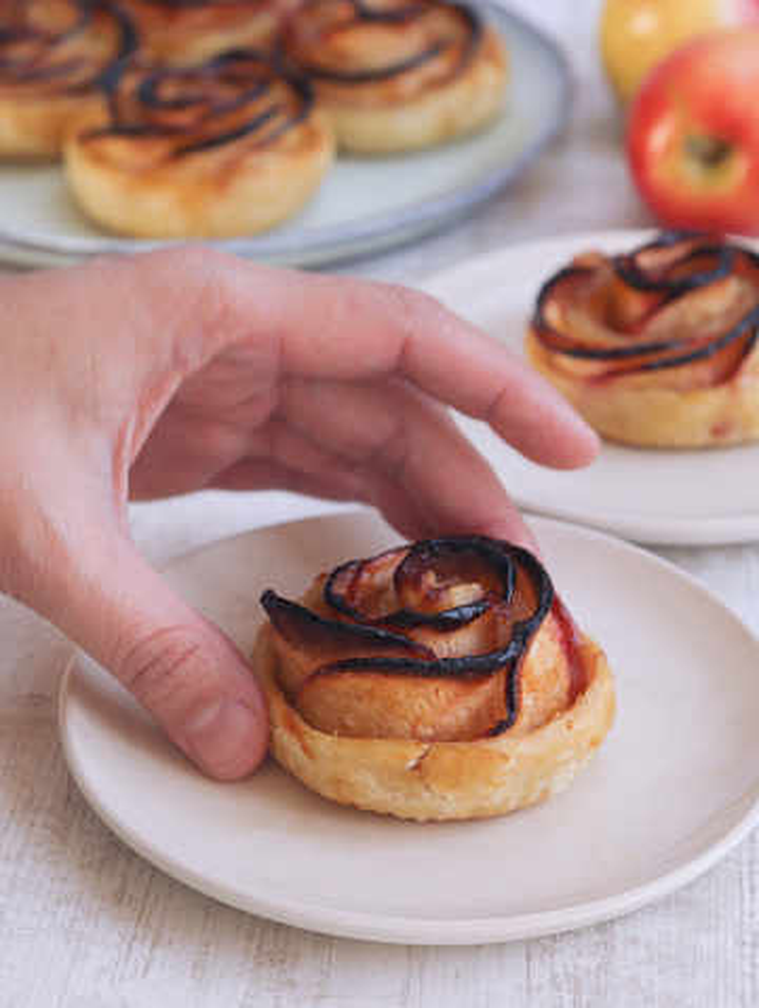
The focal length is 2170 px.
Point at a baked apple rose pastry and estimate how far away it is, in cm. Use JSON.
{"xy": [435, 684], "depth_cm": 44.2}
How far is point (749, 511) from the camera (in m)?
0.56
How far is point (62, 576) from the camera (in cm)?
43.6
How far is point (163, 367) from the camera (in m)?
0.47
